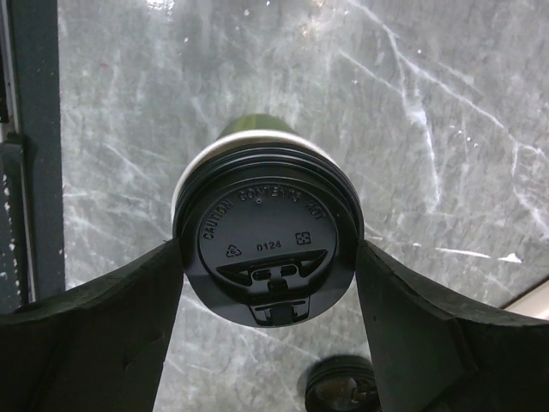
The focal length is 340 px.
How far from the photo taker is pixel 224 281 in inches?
5.90

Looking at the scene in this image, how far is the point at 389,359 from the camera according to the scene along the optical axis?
10.0 centimetres

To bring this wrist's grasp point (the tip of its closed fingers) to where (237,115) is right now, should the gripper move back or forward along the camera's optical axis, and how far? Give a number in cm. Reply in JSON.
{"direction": "forward", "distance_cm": 10.3}

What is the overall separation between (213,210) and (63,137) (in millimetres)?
184

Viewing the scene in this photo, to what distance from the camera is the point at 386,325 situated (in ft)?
0.334

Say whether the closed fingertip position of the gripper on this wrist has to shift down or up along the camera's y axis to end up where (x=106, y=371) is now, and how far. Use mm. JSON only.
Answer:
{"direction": "down", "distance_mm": 23}

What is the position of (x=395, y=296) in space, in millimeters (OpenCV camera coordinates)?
(32, 26, 93)

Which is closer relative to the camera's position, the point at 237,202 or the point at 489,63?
the point at 237,202

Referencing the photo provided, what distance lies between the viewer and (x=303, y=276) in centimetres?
15.1

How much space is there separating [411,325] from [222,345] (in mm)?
310

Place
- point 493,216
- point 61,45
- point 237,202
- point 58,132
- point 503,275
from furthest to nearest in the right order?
point 503,275 → point 493,216 → point 58,132 → point 61,45 → point 237,202

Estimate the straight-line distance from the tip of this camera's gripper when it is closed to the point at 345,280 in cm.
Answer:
3.9

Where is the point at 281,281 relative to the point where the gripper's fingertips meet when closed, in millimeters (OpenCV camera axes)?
(6, 16, 2)

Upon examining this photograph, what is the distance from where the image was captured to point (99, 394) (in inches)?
3.15

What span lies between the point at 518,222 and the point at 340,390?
25.5 cm

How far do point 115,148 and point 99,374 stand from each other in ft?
0.693

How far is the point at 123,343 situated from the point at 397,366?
7.5 cm

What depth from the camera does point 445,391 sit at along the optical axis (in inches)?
2.71

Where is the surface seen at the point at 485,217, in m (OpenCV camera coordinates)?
(0.191, 0.013, 0.312)

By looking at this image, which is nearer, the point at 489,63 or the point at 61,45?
the point at 61,45

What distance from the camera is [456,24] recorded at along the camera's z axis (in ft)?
0.779

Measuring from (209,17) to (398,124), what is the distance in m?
0.159

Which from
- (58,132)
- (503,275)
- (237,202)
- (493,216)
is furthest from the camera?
(503,275)

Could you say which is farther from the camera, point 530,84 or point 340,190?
point 530,84

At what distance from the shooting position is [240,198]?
0.435 feet

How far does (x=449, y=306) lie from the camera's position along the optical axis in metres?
0.075

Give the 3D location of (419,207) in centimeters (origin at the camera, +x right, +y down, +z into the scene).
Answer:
(12.3, 0.3, 30.1)
